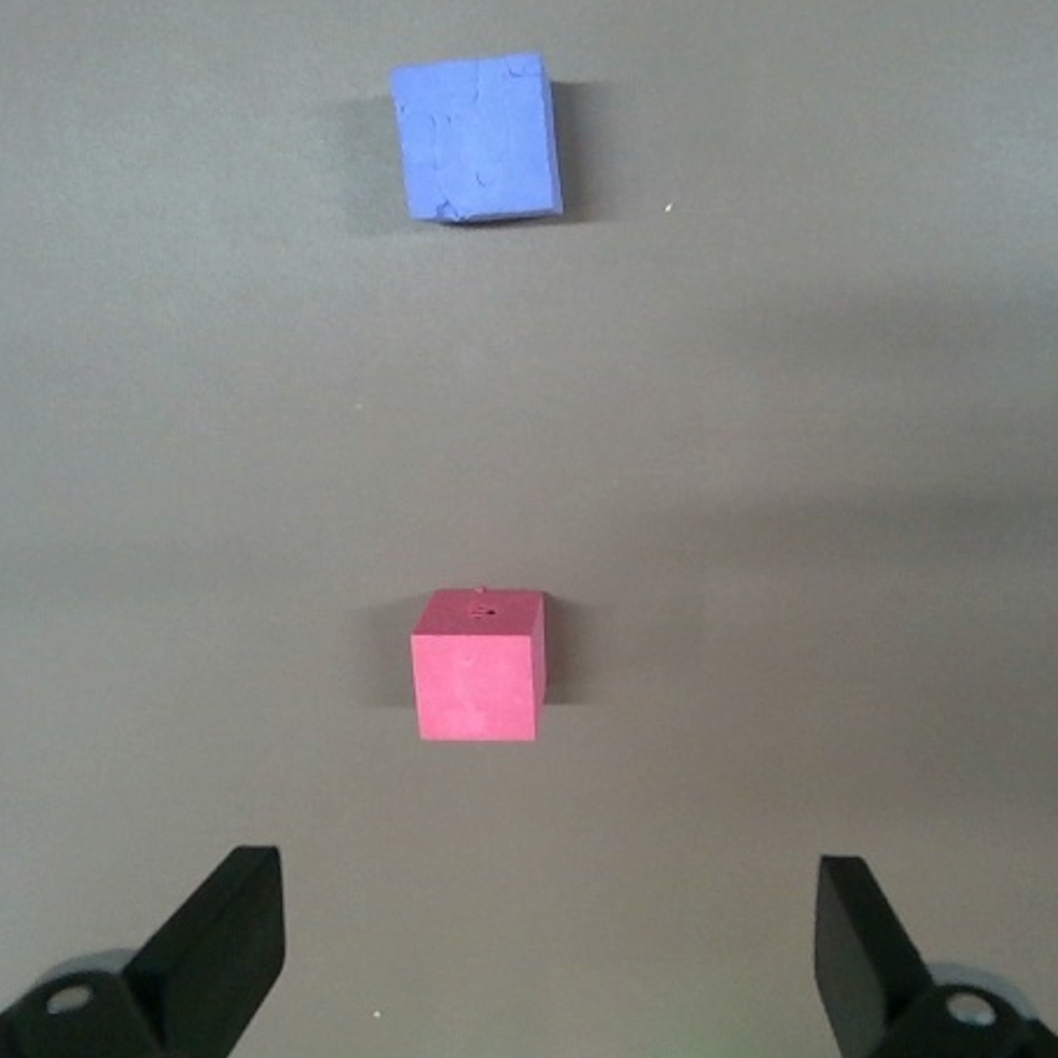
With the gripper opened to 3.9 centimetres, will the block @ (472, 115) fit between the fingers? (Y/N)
N.
